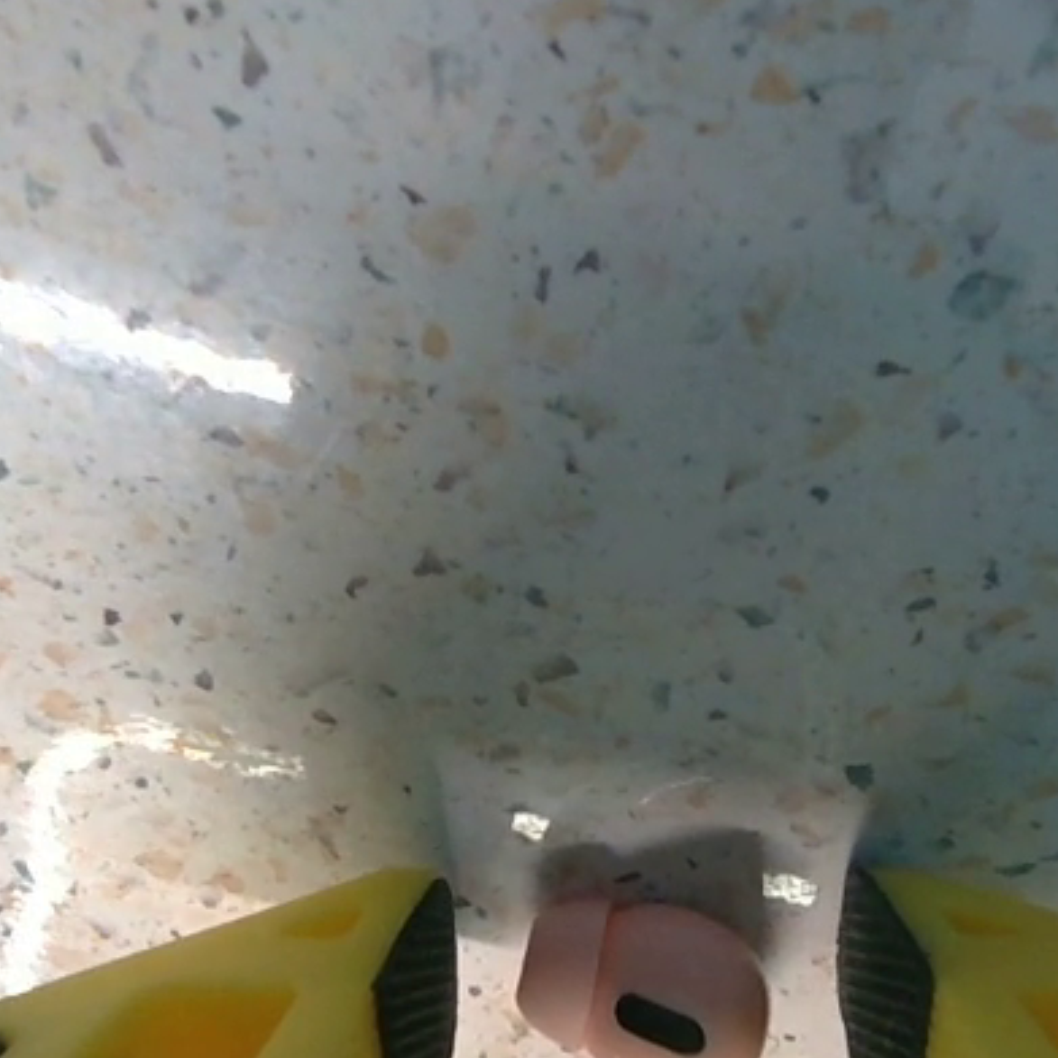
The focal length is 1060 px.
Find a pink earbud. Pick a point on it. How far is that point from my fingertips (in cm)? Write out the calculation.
Where the fingertips would meet: at (647, 921), depth ≈ 9.3 cm
Pink earbud: at (642, 991), depth ≈ 8.4 cm
Forward = object depth - fingertip depth = 8.4 - 9.3 = -0.9 cm
Right of the fingertips ≈ -0.1 cm
Down from the fingertips ≈ 0.2 cm
Straight-line distance = √(forward² + right² + down²) = √((-0.9)² + (-0.1)² + 0.2²) = 0.9 cm
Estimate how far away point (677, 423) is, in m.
0.069
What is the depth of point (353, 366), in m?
0.069
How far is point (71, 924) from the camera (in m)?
0.099
